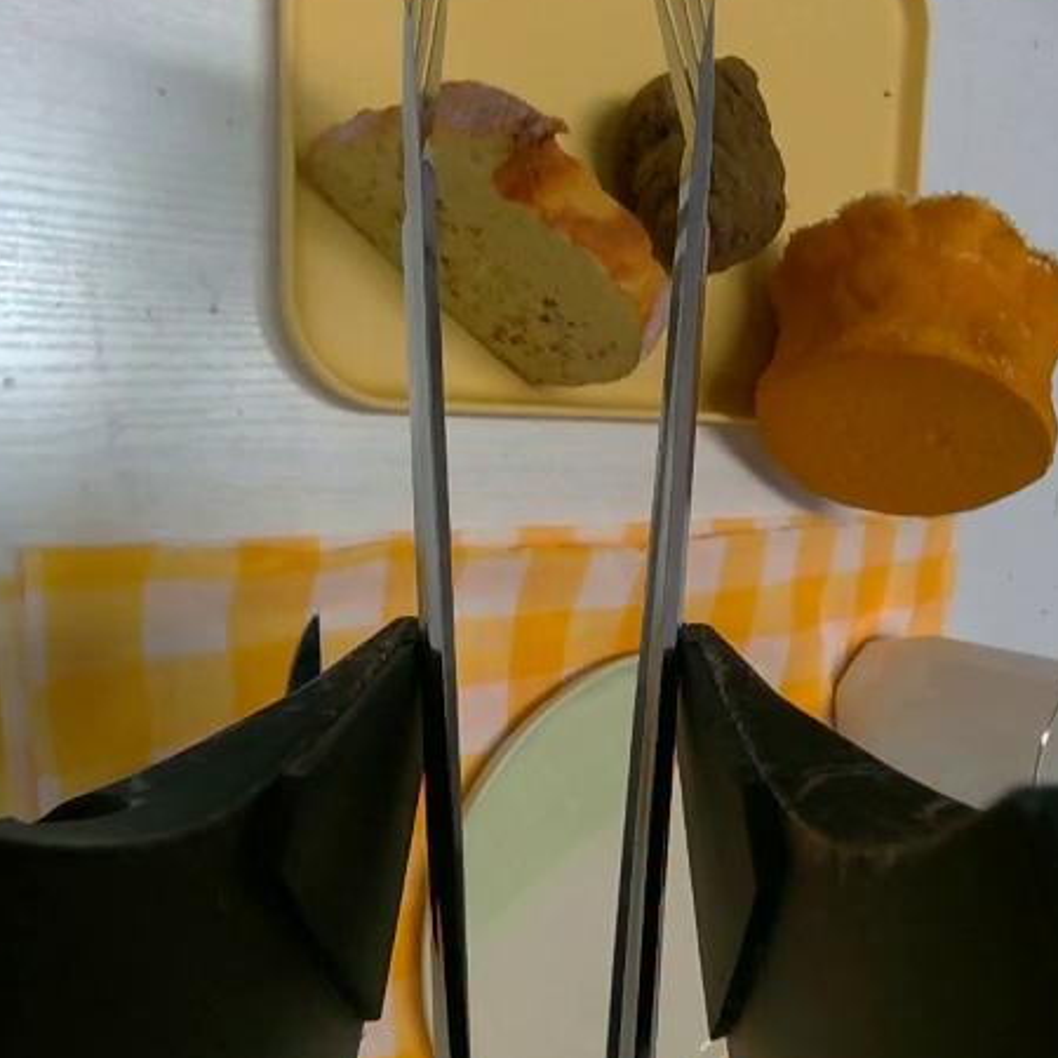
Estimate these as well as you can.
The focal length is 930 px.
Suppose the lens faces north horizontally: is the bread at <927, 327> more to the west or east of the image centre?
east
To get the bread at <927, 327> out of the picture by the longest sideways route, do I slide it right or left?
left
